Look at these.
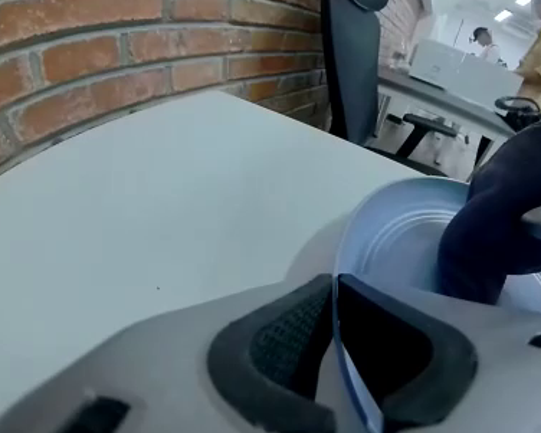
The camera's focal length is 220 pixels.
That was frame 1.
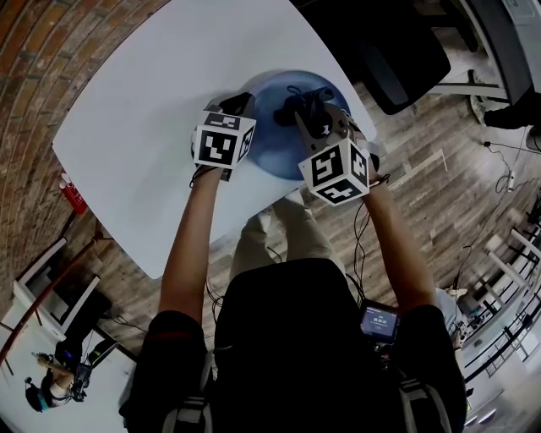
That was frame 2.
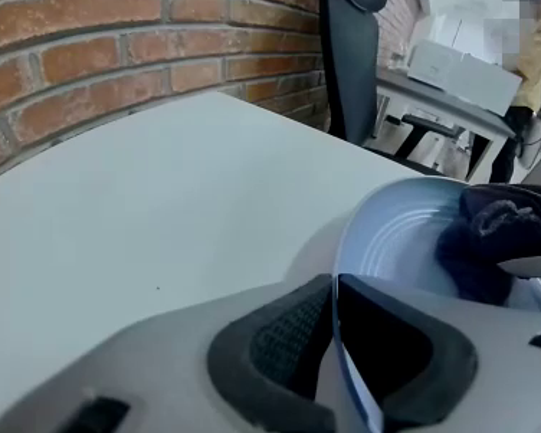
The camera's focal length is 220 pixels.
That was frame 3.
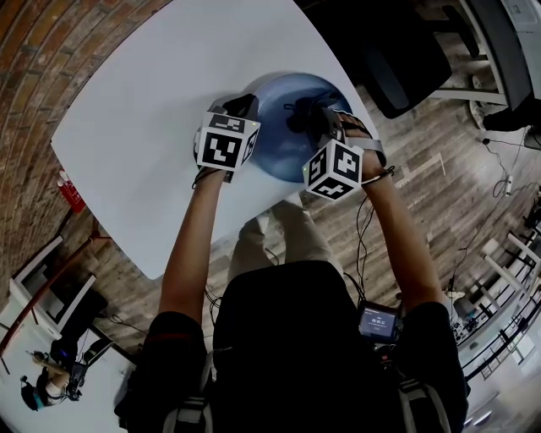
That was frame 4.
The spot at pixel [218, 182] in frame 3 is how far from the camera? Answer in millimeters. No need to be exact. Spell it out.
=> Two hundred fifteen millimetres
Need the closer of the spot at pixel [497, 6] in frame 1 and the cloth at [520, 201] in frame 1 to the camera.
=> The cloth at [520, 201] in frame 1
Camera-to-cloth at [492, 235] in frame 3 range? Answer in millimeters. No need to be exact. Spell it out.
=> One hundred one millimetres
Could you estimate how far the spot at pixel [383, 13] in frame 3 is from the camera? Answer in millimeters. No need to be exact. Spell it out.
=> Seven hundred thirty millimetres
